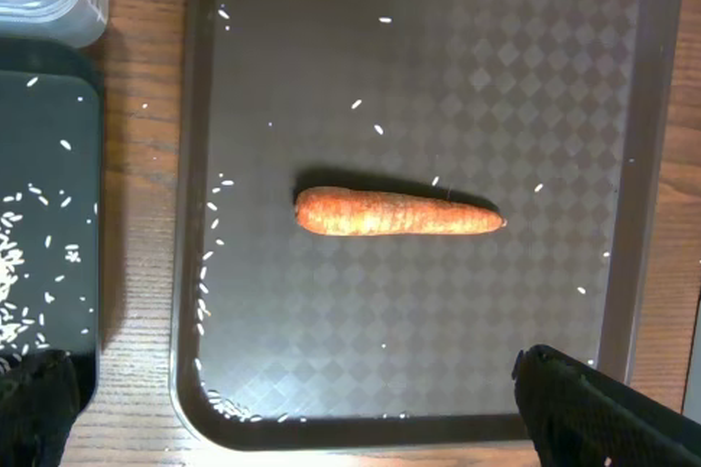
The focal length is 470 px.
| lateral move to align with the black tray at x=18, y=119 (cm) | left 15 |
| end effector lateral offset to the carrot stick at x=338, y=211 (cm) | right 3 |
| forward distance from fingertips along the gripper's pointing direction to the black tray at x=18, y=119 (cm) | 17 |
| forward TCP travel left to the carrot stick at x=338, y=211 (cm) | 16 |
